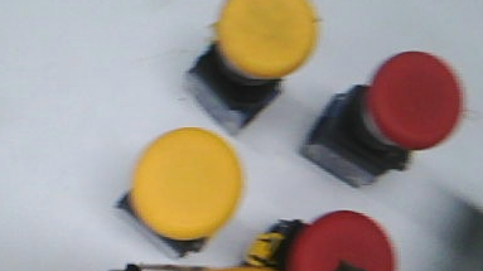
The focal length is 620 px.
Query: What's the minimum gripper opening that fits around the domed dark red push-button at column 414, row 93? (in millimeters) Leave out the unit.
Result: 35
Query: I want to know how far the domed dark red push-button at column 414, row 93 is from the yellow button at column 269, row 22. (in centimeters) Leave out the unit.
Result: 6.0
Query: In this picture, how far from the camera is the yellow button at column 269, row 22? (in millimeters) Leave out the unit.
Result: 223
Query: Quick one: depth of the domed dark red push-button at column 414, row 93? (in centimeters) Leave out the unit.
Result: 23.0
